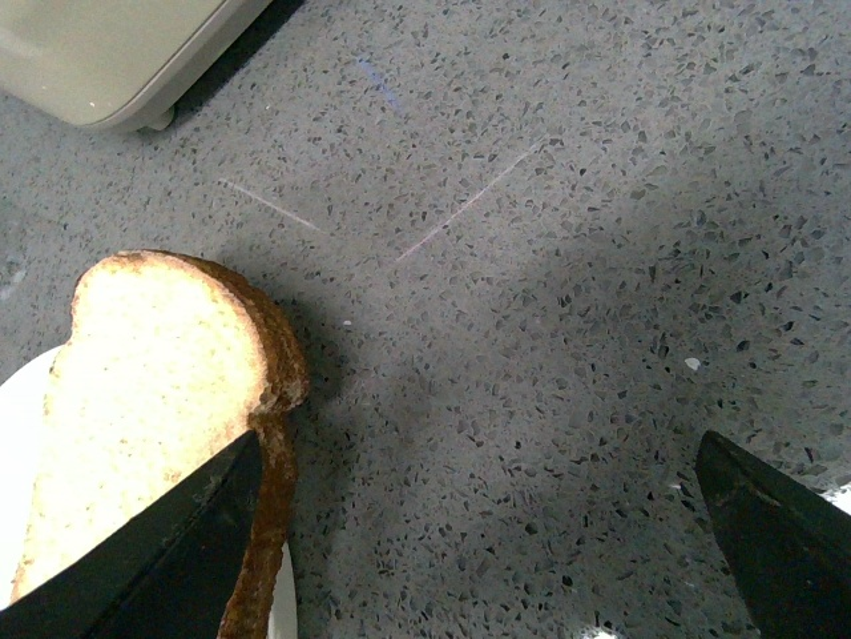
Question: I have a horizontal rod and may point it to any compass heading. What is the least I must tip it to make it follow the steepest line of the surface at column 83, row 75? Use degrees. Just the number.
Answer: 90

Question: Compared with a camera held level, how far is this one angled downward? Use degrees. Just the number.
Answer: 61

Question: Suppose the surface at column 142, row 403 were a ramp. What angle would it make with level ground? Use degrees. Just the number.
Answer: 8

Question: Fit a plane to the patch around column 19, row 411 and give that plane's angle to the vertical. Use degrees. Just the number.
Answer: 65

